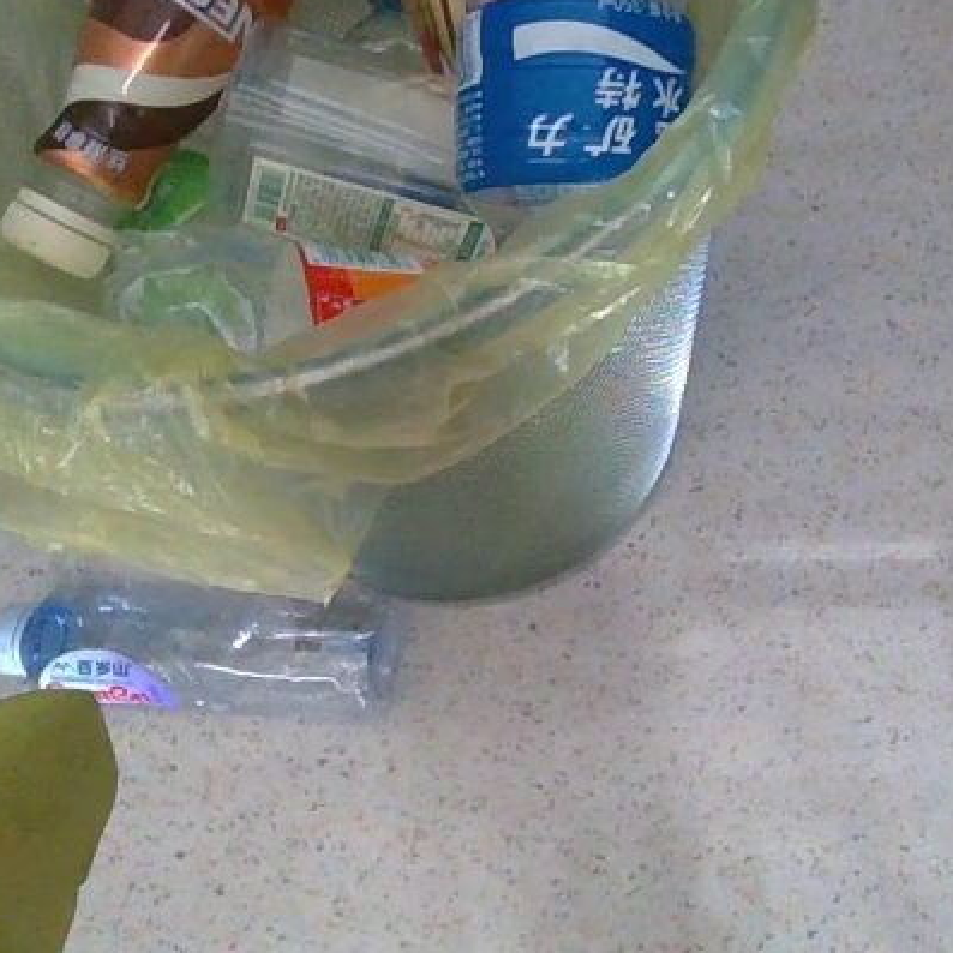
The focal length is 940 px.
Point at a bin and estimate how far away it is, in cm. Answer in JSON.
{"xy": [450, 442], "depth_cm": 19.5}
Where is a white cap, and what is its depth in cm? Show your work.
Position in the image: (3, 646)
Edges: (3, 675), (13, 606)
Span in the image = √((13 − 3)² + (675 − 606)²) = 70 px
Actual span ≈ 3.0 cm
Distance = focal length × actual span ÷ span in the image = 940 × 3.0 ÷ 70 = 40.3 cm
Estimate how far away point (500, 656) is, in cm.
42.7
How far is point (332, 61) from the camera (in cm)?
30.2
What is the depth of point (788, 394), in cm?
46.9
